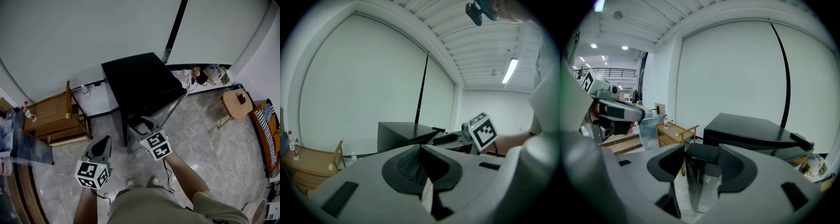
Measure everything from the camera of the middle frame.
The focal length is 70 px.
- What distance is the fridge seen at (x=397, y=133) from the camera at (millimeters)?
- 297 millimeters
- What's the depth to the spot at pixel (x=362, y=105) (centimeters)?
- 62.6 centimeters
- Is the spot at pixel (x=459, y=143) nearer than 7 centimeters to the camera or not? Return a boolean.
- false
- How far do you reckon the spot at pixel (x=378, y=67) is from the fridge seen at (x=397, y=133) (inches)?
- 35.1 inches
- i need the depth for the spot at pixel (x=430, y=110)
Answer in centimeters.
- 149.0 centimeters
